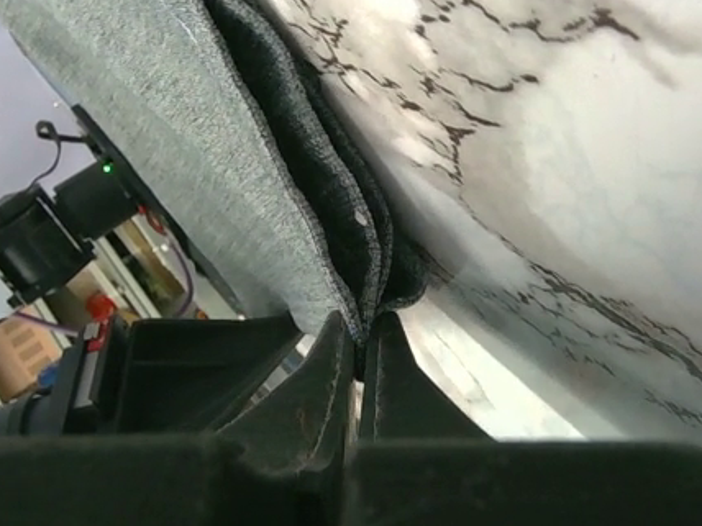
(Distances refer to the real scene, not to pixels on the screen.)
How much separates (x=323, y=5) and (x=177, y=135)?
0.367 ft

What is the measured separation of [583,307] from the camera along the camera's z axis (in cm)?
10.2

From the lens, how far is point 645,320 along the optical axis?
0.090 m

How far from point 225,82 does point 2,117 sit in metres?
0.804

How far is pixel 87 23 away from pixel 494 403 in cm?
17.1

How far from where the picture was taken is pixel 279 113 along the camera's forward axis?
14.4 cm

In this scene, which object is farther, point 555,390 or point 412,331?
point 412,331

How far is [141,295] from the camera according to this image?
2670 mm

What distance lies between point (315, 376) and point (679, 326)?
0.055 metres

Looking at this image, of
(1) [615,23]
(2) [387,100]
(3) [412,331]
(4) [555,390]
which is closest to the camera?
(1) [615,23]

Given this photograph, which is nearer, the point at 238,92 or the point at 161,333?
the point at 238,92

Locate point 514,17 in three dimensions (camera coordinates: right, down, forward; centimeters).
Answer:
(1.9, -2.9, 7.4)

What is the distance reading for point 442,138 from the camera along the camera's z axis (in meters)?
0.105

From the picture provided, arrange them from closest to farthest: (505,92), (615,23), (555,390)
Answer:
(615,23)
(505,92)
(555,390)

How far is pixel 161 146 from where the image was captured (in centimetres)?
23.8

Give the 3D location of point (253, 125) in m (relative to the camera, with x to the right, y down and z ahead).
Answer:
(-0.022, -0.032, 0.149)

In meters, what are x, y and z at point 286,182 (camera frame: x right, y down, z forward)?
(-0.015, -0.019, 0.152)

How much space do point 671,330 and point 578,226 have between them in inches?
0.75

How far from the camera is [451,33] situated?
0.281 ft

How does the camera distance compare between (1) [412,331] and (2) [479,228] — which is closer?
(2) [479,228]

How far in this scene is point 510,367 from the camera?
0.475 ft

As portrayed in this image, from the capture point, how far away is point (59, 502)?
33mm
